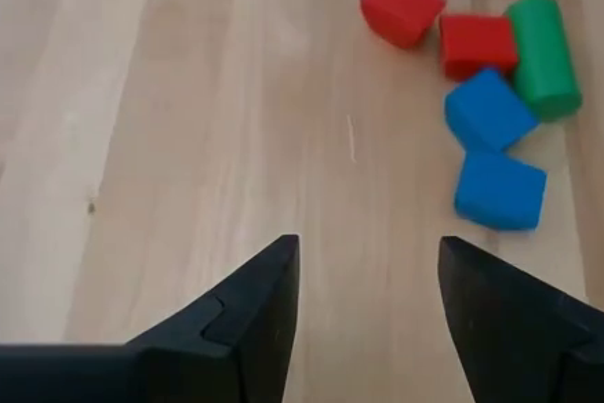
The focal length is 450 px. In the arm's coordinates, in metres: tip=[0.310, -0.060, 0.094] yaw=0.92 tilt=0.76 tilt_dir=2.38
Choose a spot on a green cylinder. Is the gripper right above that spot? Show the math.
Green cylinder: pixel (545, 55)
Where the gripper would land: (327, 313)
Offset right in the image ≈ 0.106 m
Offset up in the image ≈ 0.122 m
Image right, in the arm's axes = (cos(yaw), sin(yaw)) = (cos(0.92), sin(0.92)) = (0.606, 0.796)
Image up, in the arm's axes = (-sin(yaw), cos(yaw)) = (-0.796, 0.606)
Move = offset right × image right + offset up × image up = 0.106 × (0.606, 0.796) + 0.122 × (-0.796, 0.606) = (-0.033, 0.158) m
Target = tip + move = (0.310, -0.060) + (-0.033, 0.158) = (0.277, 0.098) m
Length of the move = √((-0.033)² + 0.158²) = 0.161 m
Lined up (within 0.02 m)? 0.161 ≥ 0.02, so no
